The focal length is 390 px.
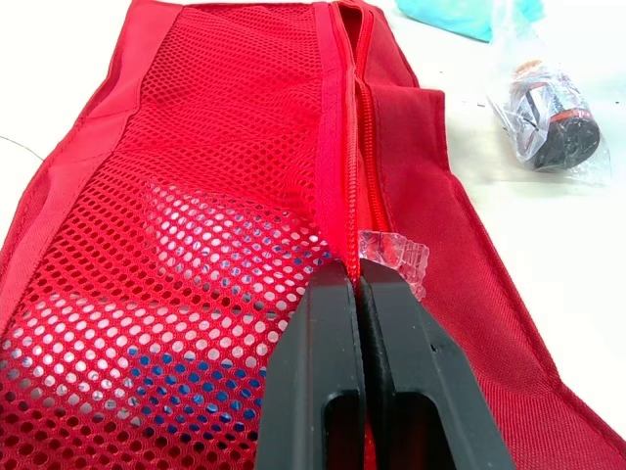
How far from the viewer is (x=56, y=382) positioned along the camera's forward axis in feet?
0.298

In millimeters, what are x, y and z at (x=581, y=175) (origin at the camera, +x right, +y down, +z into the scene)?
(129, -29, 183)

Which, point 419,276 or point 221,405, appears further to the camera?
point 419,276

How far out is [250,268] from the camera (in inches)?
4.20

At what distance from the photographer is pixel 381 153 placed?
164 mm

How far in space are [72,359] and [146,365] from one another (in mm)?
19

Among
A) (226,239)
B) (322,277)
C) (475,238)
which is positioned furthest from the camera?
(475,238)

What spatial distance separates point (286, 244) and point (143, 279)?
41 millimetres

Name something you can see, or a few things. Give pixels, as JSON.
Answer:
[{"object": "clear plastic packet", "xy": [395, 258]}]

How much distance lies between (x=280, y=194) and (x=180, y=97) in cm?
8.3

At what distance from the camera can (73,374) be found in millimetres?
91

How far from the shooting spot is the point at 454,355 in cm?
6.2

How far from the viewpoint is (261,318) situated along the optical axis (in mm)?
99

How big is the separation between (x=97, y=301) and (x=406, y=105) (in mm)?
148

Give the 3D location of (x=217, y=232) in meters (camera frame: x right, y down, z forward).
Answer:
(-0.029, -0.001, 0.114)

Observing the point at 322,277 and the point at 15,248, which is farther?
the point at 15,248

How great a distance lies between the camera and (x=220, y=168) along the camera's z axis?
0.441ft

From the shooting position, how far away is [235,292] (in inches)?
4.03
